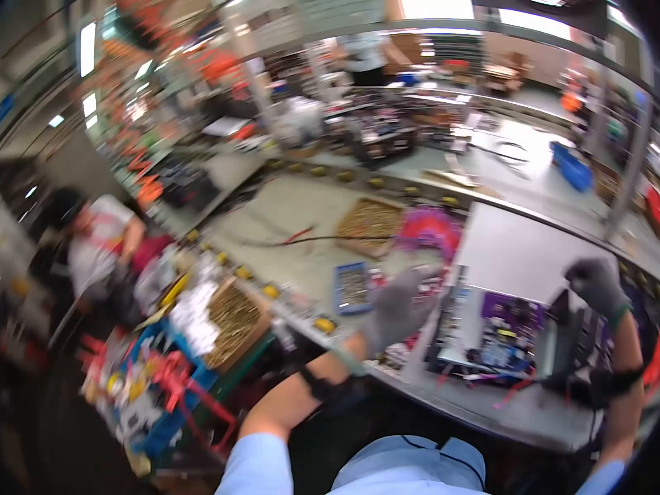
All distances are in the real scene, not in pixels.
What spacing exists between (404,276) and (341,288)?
36.8cm

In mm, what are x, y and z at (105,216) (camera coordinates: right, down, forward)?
(-1019, -136, 807)

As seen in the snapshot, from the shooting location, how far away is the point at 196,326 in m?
0.59

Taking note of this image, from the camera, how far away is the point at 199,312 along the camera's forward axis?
61.0 centimetres

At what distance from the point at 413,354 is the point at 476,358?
0.576 ft

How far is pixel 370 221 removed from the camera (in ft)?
2.79

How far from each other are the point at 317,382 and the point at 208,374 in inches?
14.49

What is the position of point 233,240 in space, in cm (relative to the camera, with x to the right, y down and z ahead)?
(-40.3, -2.9, 100.0)

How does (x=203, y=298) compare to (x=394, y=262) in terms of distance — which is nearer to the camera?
(x=203, y=298)

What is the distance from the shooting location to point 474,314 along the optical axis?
37.2cm

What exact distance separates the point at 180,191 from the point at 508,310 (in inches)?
56.77

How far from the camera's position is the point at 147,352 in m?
0.55

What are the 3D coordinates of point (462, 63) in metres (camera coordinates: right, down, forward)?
(1.350, -1.787, 1.733)

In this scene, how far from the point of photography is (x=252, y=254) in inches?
36.33

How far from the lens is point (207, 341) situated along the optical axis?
0.57m

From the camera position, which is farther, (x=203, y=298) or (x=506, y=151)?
(x=506, y=151)

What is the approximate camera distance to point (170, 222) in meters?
1.01

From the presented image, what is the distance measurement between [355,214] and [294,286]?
33.1 centimetres

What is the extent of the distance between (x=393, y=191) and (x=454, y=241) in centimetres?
32.2

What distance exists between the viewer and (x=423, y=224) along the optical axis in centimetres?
75.8
